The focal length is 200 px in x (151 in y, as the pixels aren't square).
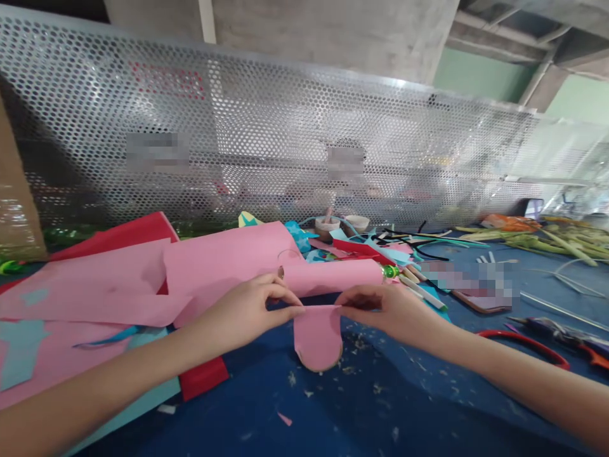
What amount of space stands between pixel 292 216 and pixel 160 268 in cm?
38.4

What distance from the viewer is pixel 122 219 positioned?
639 millimetres

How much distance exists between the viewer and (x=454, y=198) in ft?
2.233

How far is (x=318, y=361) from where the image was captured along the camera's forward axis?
226 millimetres

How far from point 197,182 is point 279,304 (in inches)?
23.73

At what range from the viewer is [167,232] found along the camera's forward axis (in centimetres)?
42.3

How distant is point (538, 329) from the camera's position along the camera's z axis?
0.878 ft

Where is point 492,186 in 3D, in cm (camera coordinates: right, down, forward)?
(65.6, -19.3, 66.1)

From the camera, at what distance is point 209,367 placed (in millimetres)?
221

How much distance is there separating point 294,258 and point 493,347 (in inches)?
12.39

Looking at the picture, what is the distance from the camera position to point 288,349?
240 millimetres

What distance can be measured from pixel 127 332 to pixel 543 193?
144.9cm

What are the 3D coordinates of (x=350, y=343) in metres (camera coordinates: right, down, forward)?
(0.060, 0.194, 0.251)

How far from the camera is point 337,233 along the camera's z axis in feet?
1.712

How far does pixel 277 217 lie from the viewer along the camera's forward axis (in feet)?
2.126

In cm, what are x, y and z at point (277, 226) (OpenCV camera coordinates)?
(-6.1, -0.5, 47.3)
